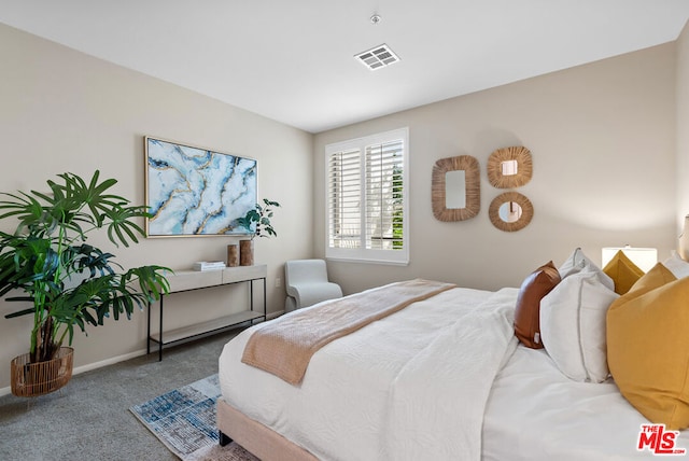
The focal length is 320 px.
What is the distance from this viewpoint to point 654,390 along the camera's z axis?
0.92m

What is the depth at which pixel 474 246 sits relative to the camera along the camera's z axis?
342cm

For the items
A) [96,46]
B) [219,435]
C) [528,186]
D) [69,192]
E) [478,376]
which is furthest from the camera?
[528,186]

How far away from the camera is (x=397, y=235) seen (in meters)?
3.98

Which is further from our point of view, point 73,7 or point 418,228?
point 418,228

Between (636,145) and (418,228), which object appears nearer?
(636,145)

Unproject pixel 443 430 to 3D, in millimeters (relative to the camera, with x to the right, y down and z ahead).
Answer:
(323, 654, 1041)

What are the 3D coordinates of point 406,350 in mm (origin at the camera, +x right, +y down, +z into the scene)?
(275, 533, 1412)

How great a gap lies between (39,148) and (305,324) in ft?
8.28

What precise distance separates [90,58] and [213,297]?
2.46 meters

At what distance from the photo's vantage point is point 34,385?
2084 millimetres

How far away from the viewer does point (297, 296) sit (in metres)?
3.82

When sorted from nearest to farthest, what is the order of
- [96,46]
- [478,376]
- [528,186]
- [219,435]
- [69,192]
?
[478,376], [219,435], [69,192], [96,46], [528,186]

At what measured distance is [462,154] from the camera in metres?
3.48

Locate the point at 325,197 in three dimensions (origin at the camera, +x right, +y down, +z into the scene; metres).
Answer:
(-0.27, -0.48, 4.64)

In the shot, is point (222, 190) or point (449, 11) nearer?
point (449, 11)

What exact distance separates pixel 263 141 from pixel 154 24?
1867 millimetres

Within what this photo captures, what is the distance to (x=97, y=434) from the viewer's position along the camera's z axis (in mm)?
1851

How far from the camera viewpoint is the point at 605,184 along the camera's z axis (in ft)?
9.01

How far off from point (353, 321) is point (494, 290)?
2125mm

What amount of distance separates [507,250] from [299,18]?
9.06 feet

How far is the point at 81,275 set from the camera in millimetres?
2572

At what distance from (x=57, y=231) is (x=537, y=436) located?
3317 mm
